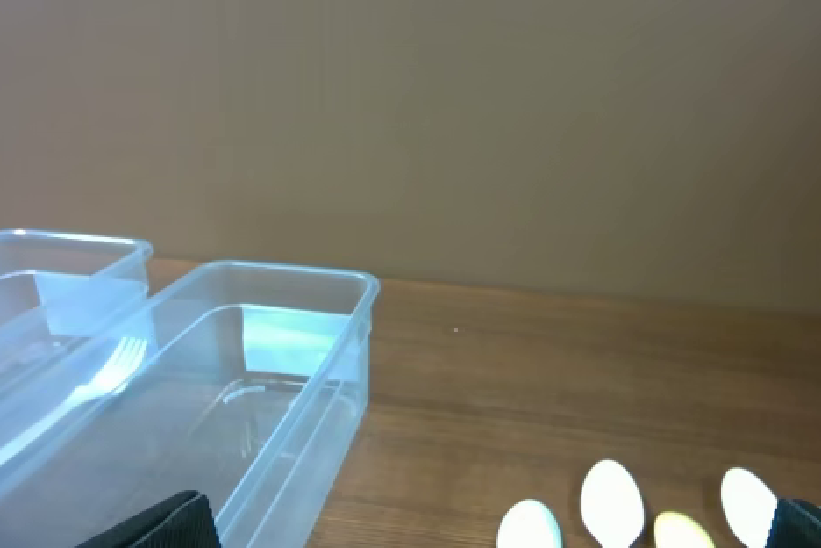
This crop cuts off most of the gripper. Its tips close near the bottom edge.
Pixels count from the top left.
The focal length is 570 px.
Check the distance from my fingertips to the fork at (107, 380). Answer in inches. 12.9 inches
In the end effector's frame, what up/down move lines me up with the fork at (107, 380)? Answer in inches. 4.0 inches down
